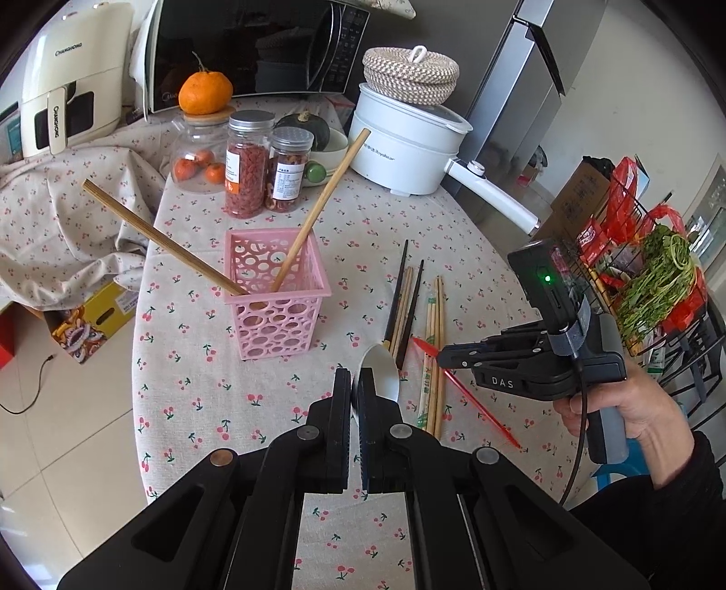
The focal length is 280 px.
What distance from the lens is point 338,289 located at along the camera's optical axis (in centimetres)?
33.7

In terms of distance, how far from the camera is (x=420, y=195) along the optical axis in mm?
545

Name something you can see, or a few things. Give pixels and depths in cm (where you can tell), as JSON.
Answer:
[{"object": "grey spoon", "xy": [381, 370]}, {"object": "pink basket", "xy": [277, 295], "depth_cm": 18.6}, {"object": "white pot", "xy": [404, 140], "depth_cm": 41.4}]

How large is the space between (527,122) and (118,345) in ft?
4.500

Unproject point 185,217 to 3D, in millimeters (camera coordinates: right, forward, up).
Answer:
(-244, 334, 128)

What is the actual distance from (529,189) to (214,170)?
2.865 metres

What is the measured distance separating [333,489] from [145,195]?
1.998 ft

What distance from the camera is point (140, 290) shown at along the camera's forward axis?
0.838 feet

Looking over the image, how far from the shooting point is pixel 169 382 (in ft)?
0.700

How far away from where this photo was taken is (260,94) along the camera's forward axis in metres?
0.418

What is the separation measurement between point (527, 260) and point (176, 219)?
0.417 m

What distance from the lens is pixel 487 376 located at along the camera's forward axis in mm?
204

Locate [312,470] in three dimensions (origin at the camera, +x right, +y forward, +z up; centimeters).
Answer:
(-1.2, 6.8, -4.6)

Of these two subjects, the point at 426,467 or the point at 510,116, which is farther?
the point at 510,116

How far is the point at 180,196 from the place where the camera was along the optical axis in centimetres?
35.5

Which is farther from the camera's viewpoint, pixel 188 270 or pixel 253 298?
pixel 188 270

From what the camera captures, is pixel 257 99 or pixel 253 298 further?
pixel 257 99

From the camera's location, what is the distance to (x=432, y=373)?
297mm
